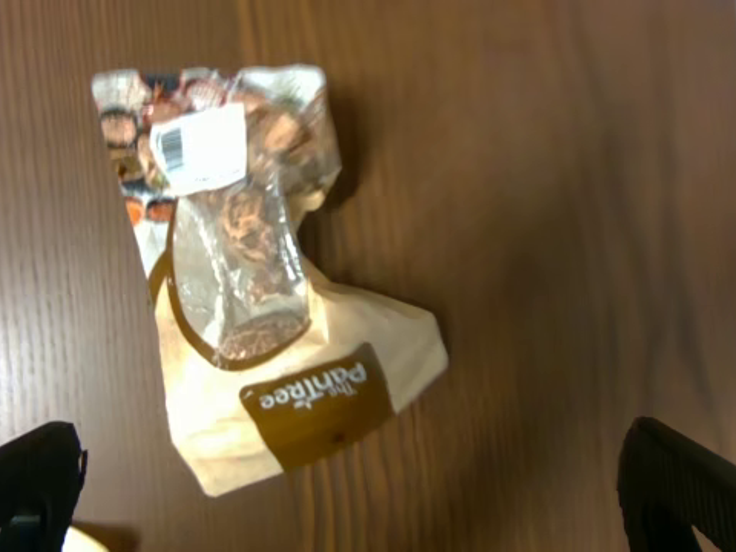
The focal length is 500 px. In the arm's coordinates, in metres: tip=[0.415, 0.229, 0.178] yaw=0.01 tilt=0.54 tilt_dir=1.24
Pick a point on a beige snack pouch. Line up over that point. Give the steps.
Beige snack pouch: at (302, 358)
Going straight down, the gripper lands at: (253, 362)
Gap right in the image ≈ 0.022 m
Gap up in the image ≈ 0.002 m
Image right, in the arm's axes = (cos(yaw), sin(yaw)) = (cos(0.01), sin(0.01)) = (1.000, 0.010)
Image up, in the arm's axes = (-sin(yaw), cos(yaw)) = (-0.010, 1.000)
Move = gap right × image right + gap up × image up = 0.022 × (1.000, 0.010) + 0.002 × (-0.010, 1.000) = (0.022, 0.002) m
Target = tip + move = (0.415, 0.229) + (0.022, 0.002) = (0.437, 0.231) m
Length of the move = √(0.022² + 0.002²) = 0.022 m
Lined up to begin with (within 0.02 m)? 0.022 ≥ 0.02, so no
